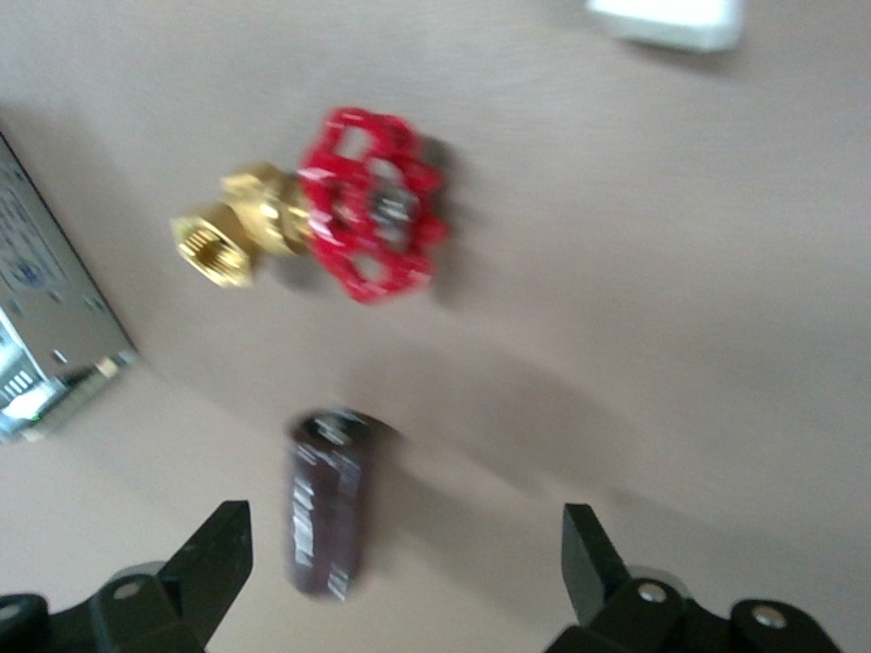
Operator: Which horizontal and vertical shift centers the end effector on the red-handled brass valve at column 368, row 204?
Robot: 0.7 centimetres to the left, 9.6 centimetres up
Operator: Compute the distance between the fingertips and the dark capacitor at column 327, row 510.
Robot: 3.1 centimetres
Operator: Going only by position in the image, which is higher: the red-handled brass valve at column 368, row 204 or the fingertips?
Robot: the red-handled brass valve at column 368, row 204
